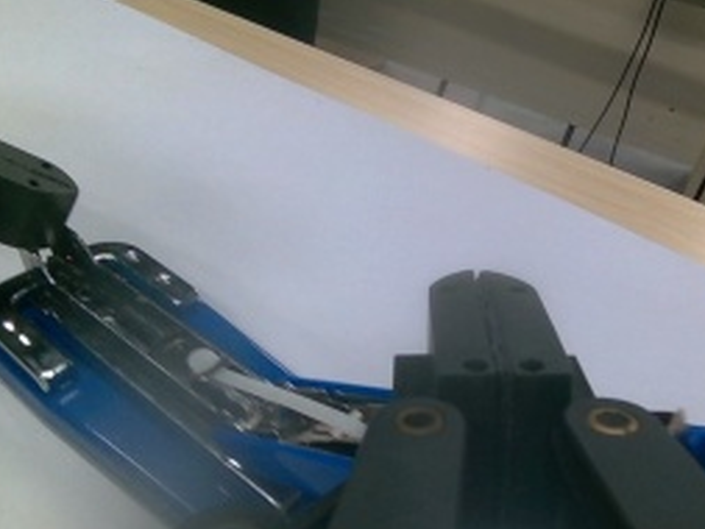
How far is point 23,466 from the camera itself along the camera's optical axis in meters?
0.171

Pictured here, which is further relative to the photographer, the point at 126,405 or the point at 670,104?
the point at 670,104

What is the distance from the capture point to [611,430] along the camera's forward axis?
0.062 m

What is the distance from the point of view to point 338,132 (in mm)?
336

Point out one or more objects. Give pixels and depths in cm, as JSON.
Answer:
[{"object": "stapler", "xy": [110, 371], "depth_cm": 17.5}]

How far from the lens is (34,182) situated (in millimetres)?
184

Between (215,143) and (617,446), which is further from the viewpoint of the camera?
(215,143)

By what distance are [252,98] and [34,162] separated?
0.605 ft

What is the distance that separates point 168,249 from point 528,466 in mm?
202

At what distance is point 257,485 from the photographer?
0.486 feet

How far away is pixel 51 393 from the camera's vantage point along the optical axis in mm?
178

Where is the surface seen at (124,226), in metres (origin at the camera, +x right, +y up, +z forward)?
(-0.091, 0.015, 0.258)

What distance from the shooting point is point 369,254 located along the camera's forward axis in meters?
0.253

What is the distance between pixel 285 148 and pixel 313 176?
3.0cm

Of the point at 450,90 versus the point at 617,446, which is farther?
the point at 450,90

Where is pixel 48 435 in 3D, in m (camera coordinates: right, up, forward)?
(-0.085, -0.049, 0.179)

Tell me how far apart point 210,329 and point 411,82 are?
1467 millimetres

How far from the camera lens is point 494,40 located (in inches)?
54.42
